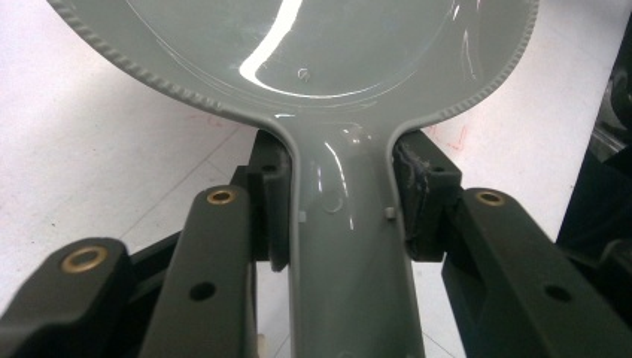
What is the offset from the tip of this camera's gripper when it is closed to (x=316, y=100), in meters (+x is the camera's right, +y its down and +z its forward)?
(-0.005, -0.024, 0.011)

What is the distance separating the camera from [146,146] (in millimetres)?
176

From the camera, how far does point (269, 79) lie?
11.6 centimetres

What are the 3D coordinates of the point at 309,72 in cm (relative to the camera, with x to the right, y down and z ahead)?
(-0.3, -4.0, 12.1)

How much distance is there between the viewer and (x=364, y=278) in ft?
0.275

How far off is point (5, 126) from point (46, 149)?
24 millimetres

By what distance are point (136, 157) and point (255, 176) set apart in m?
0.122

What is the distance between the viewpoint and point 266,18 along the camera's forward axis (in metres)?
0.119

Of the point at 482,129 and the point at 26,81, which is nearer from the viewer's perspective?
the point at 26,81

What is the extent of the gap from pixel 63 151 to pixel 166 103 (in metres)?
0.057

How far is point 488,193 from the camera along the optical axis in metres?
0.081

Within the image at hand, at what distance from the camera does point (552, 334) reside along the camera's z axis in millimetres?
47

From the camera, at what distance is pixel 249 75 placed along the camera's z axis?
0.375ft

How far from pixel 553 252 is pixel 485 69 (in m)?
0.075

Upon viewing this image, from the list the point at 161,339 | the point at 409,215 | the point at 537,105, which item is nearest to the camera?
the point at 161,339

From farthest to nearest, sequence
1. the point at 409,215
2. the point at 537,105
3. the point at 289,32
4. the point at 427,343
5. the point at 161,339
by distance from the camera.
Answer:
the point at 537,105
the point at 427,343
the point at 289,32
the point at 409,215
the point at 161,339

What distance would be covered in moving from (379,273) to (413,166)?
3.0 cm

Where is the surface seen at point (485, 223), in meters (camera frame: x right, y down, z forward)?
(0.037, 0.010, 0.070)

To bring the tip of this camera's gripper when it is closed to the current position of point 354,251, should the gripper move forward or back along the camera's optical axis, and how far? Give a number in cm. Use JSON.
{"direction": "back", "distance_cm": 2.1}

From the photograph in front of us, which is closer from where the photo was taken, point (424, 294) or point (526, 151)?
point (424, 294)

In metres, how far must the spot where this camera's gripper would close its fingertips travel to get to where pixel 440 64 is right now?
0.061

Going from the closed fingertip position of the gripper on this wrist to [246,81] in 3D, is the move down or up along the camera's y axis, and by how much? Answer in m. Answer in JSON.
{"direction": "up", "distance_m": 0.030}

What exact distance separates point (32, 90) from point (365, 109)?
0.183m

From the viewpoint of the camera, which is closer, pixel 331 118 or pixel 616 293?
pixel 616 293

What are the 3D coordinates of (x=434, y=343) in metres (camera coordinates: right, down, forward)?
(0.061, 0.085, 0.166)

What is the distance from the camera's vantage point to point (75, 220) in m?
0.154

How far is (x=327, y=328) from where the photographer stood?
0.261ft
